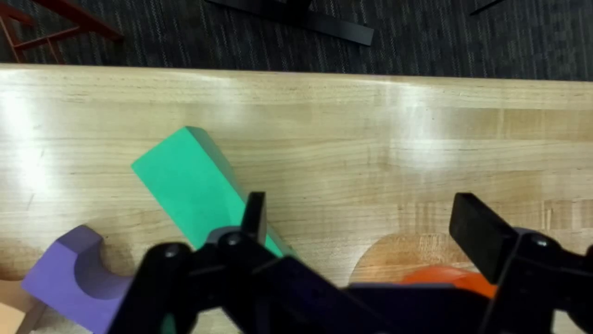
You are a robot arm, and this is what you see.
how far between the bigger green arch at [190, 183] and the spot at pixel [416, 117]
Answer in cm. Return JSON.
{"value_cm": 18.8}
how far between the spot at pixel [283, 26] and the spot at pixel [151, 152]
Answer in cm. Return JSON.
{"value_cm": 112.1}
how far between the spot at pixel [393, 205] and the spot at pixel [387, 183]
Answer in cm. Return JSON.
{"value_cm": 1.9}
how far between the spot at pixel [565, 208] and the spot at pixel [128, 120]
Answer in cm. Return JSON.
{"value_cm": 37.4}
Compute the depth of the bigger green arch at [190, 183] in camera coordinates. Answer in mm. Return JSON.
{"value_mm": 182}
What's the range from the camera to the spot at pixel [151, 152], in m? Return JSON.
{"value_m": 0.179}
